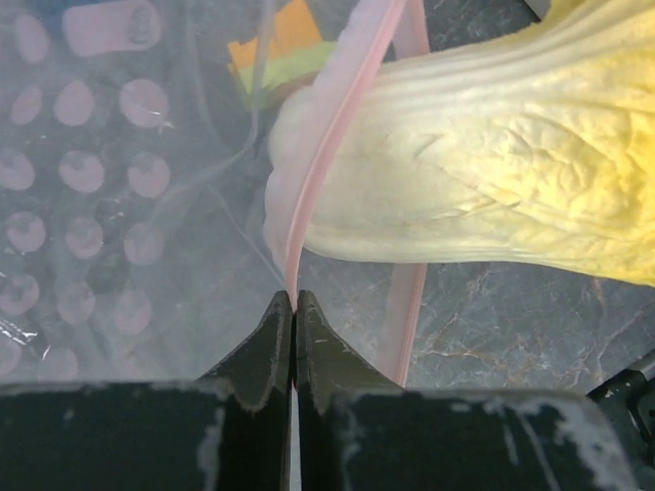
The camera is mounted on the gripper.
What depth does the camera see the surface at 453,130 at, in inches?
about 5.6 in
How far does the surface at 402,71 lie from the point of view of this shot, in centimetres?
about 14.8 cm
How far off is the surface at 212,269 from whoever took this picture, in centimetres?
about 30.7 cm
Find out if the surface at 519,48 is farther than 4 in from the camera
yep
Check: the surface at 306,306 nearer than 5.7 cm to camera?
nope
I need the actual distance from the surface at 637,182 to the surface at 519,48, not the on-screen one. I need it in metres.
about 0.054 m
